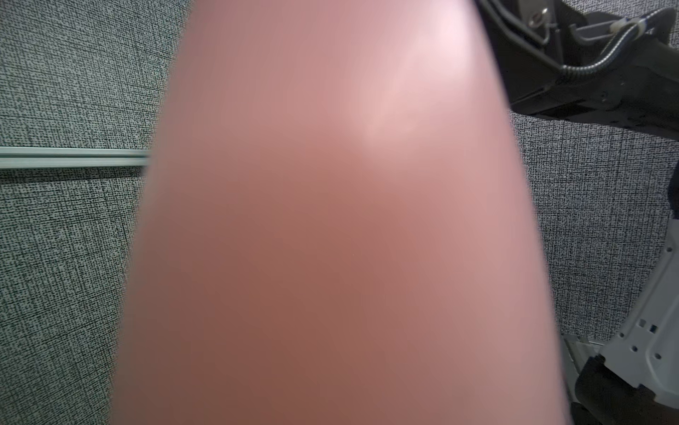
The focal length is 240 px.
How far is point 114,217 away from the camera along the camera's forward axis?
0.45 metres

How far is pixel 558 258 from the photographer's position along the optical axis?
1.768 ft

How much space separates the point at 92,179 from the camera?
42.5 cm

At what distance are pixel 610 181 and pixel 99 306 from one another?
3.364 feet

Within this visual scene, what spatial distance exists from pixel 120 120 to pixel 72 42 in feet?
0.39

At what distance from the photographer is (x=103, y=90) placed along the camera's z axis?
43.3 centimetres

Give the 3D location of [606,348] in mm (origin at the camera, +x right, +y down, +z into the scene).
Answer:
(322, 153, 292)

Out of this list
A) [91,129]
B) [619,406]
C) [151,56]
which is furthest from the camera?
[151,56]

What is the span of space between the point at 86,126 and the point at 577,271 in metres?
1.01

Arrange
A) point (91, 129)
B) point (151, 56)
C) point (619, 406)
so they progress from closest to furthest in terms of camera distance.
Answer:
point (619, 406)
point (91, 129)
point (151, 56)

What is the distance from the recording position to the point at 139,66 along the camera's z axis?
1.564 ft

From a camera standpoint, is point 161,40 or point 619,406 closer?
point 619,406

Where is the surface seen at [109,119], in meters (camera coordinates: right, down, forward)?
(-0.444, -0.170, 0.441)

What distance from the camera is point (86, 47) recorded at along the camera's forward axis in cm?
41.4

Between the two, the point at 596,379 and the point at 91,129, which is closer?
the point at 596,379

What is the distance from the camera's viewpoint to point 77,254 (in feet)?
1.36

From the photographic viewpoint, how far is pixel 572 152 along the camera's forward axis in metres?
0.50

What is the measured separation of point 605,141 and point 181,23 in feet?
3.08

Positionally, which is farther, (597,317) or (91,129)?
(597,317)

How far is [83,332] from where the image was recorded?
422 millimetres

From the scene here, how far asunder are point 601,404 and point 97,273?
0.79 meters

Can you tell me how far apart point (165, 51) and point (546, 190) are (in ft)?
2.91

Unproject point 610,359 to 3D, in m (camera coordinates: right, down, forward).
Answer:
(0.316, 0.160, 0.282)
